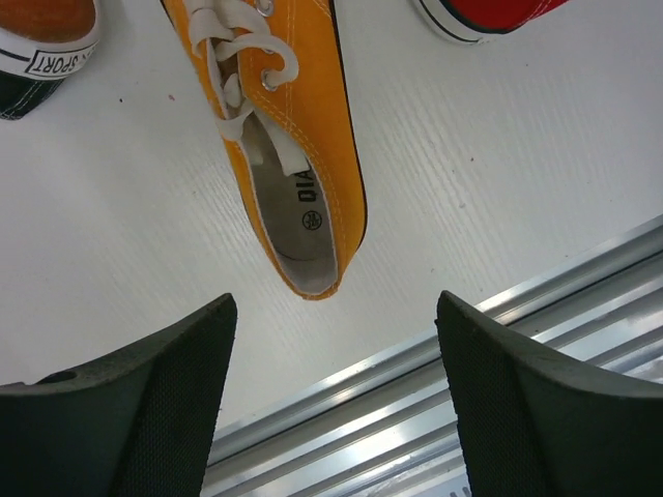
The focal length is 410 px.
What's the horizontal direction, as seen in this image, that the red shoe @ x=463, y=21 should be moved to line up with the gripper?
left

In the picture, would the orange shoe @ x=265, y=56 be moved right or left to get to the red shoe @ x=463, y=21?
right

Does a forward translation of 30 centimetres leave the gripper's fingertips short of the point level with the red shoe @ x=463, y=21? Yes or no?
no

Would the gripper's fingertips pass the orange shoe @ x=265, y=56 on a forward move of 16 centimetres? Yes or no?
yes

